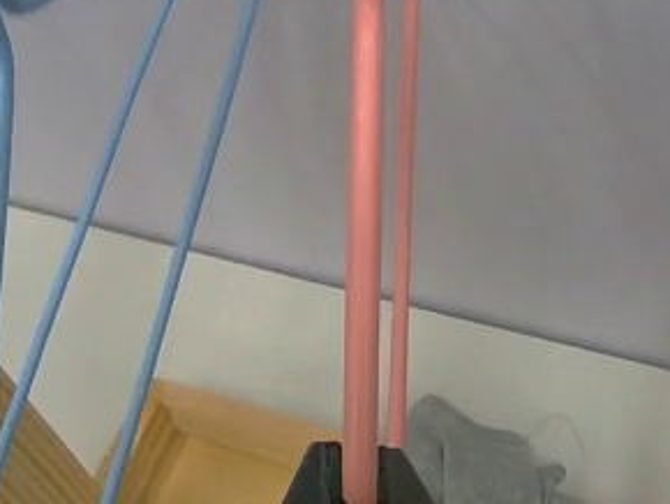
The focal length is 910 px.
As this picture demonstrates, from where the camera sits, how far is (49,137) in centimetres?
69.1

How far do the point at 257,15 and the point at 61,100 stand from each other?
0.651 ft

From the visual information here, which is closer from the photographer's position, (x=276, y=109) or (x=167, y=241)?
(x=276, y=109)

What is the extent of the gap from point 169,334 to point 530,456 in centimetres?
28.6

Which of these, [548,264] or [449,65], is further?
[548,264]

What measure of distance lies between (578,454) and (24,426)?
0.358m

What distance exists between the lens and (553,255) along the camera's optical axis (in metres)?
0.588

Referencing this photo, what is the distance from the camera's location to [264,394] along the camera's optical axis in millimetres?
647

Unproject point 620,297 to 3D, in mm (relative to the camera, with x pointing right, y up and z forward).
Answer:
(190, -30, 595)

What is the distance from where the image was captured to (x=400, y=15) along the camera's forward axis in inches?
19.00

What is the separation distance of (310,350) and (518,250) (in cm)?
17.2

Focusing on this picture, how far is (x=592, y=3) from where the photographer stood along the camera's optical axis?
0.436 metres

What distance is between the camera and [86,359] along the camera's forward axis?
2.230 ft

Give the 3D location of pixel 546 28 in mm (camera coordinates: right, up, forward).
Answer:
(105, 109, 455)

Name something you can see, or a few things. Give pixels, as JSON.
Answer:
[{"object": "pink hanger", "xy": [363, 130]}]

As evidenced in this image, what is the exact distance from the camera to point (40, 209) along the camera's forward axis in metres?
0.780

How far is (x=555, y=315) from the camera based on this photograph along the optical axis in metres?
0.636

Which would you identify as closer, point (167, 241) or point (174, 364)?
point (174, 364)
